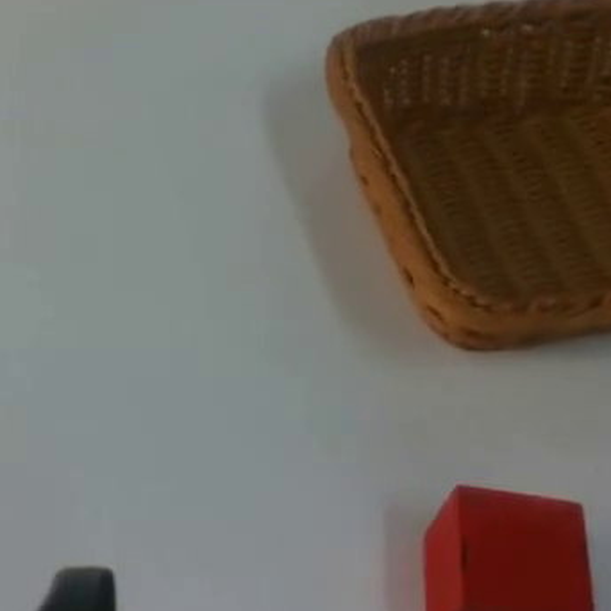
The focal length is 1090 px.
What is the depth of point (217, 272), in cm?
53.8
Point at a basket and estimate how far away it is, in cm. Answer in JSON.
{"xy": [374, 188], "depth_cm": 51.3}
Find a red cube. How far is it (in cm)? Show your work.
Location: (508, 574)
Edge pixels: (424, 563), (592, 585)
Size in pixels = √((592 - 424)² + (585 - 563)²) = 169 px
True size ≈ 6.5 cm
Distance from the camera = focal length × true size / size in pixels = 1090 × 6.5 / 169 = 41.9 cm
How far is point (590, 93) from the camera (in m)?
0.603
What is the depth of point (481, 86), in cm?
58.4
